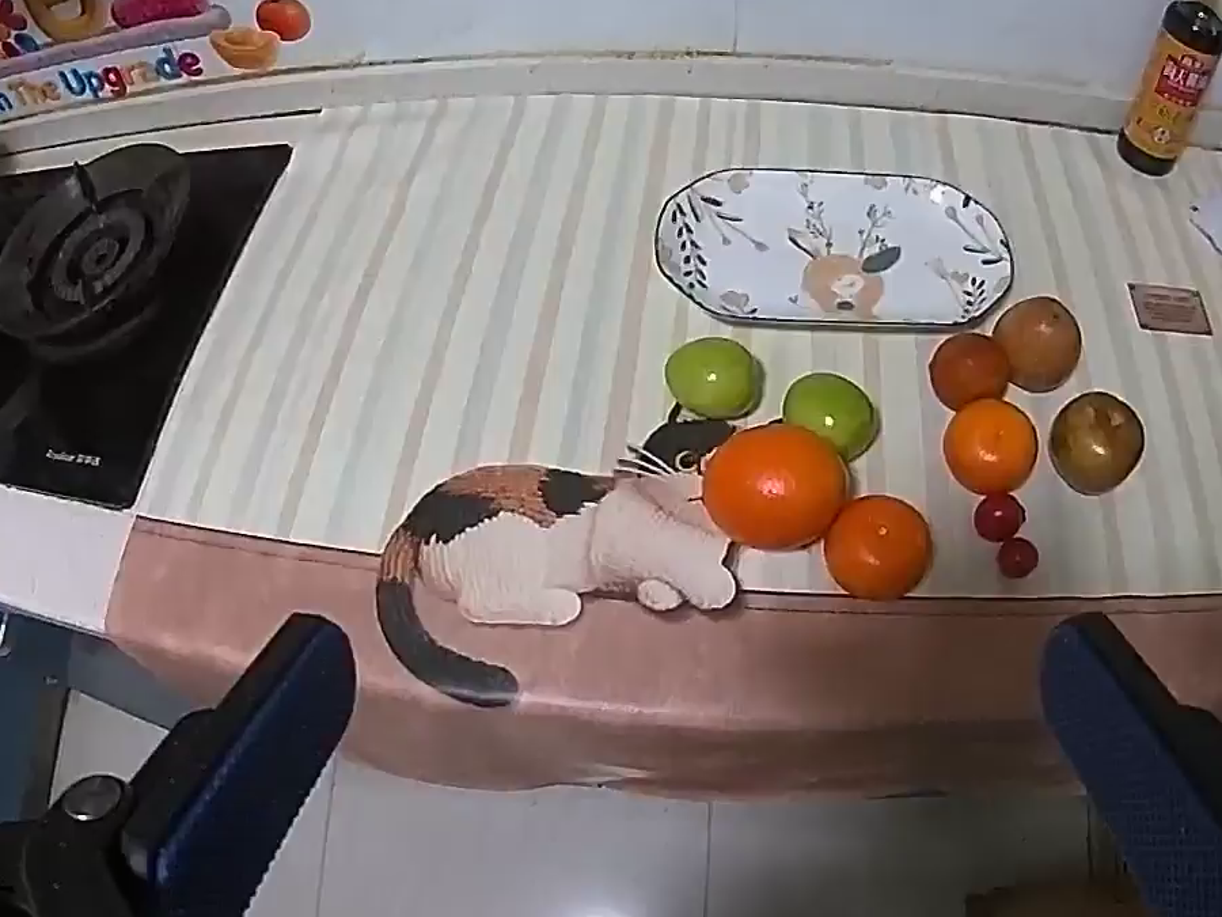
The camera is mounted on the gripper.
Which of the flower-and-deer patterned plate or the large orange near (987, 447) is the shorter distance from the camera?

the large orange

how far away is the flower-and-deer patterned plate near (761, 245) from the large orange near (987, 447)
Roughly is fine.

24 cm

Okay, and how long is the flower-and-deer patterned plate? Roughly is fine.

28 cm

